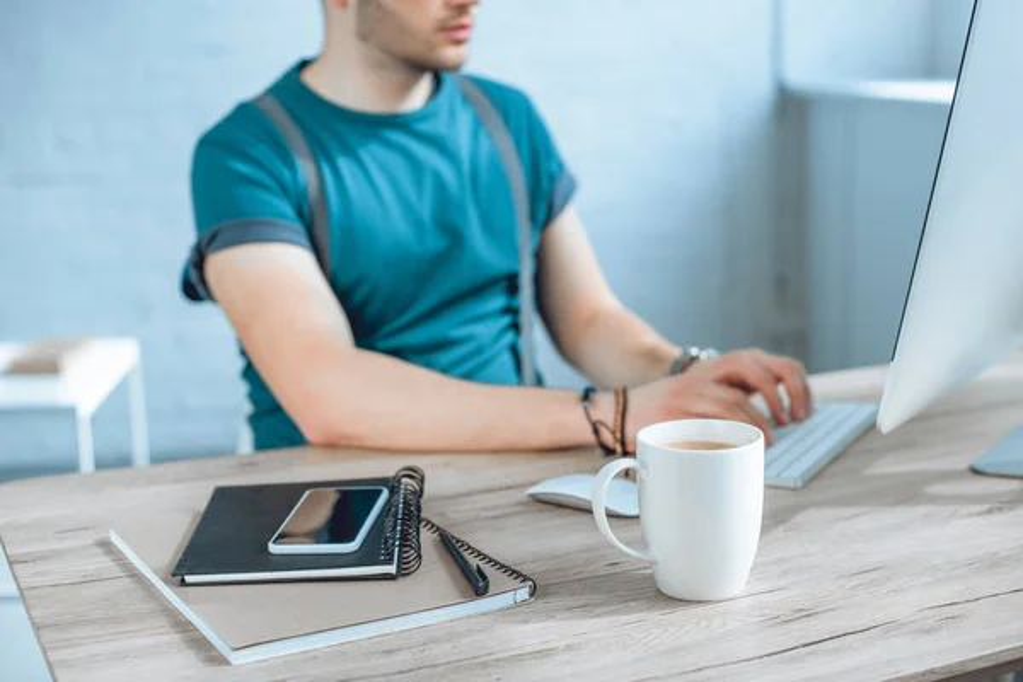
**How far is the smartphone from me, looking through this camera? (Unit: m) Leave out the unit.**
1.37

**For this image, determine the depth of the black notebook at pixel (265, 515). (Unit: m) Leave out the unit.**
1.40

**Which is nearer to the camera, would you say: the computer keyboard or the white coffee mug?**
white coffee mug

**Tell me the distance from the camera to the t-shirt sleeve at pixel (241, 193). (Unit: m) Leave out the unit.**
1.89

